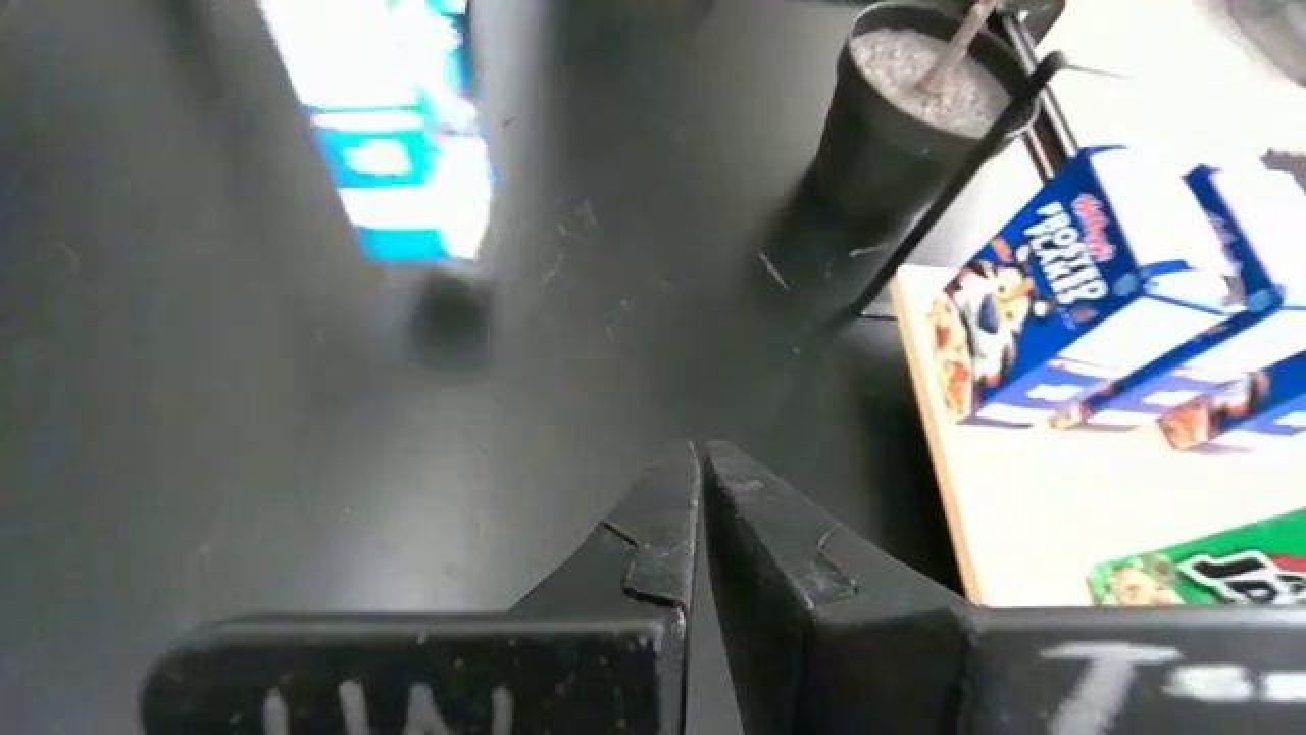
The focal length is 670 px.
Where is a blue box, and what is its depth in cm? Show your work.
Location: (1090, 286)
Edges: (936, 357), (1201, 209)
Apparent size = √((1201 − 936)² + (357 − 209)²) = 304 px
Real size ≈ 12.5 cm
Distance from the camera = focal length × real size ÷ apparent size = 670 × 12.5 ÷ 304 = 27.5 cm
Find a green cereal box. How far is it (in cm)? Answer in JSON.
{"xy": [1239, 568], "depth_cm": 24.0}
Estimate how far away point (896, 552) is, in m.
0.34
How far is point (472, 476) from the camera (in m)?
0.32
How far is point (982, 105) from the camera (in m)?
0.40
